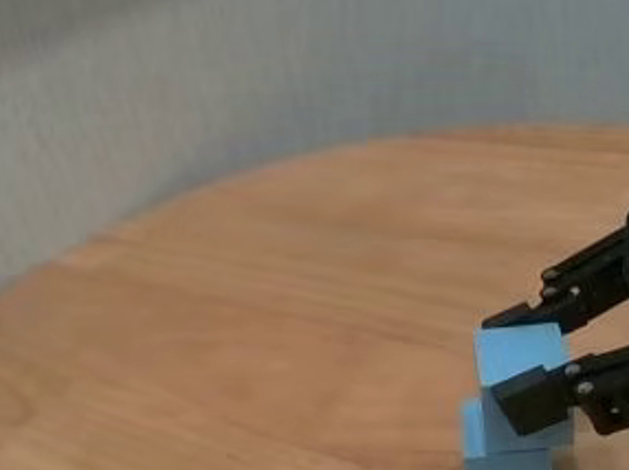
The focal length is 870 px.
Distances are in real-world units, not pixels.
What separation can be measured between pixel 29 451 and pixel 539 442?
0.232 m

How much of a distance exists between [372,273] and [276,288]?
0.172ft

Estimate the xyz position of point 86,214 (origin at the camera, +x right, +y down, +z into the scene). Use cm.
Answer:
(-14.3, -1.3, 55.3)

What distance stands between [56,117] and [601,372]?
1.245 ft

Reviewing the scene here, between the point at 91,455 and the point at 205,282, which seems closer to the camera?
the point at 91,455

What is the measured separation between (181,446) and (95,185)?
0.232 meters

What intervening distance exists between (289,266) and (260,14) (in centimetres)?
21.1

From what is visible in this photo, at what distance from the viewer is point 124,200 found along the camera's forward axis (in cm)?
56.9

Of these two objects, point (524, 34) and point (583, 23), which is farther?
point (583, 23)

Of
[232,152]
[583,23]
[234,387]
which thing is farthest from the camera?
[583,23]

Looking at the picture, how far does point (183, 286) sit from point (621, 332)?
0.235m

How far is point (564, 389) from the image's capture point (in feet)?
0.844

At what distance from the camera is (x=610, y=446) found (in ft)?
1.058

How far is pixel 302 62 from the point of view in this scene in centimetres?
63.9

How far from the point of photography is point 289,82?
63.5cm

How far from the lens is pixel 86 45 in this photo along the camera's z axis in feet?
1.719

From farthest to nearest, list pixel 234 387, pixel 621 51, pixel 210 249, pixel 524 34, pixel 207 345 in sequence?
pixel 621 51, pixel 524 34, pixel 210 249, pixel 207 345, pixel 234 387

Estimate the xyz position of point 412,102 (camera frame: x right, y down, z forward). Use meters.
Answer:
(0.083, -0.111, 0.731)

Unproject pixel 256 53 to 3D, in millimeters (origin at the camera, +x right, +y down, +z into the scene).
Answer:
(-40, -125, 609)

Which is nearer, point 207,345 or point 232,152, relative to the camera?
point 207,345

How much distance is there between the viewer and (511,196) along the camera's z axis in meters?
0.493

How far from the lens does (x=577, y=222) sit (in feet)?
1.499

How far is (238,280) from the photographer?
479mm
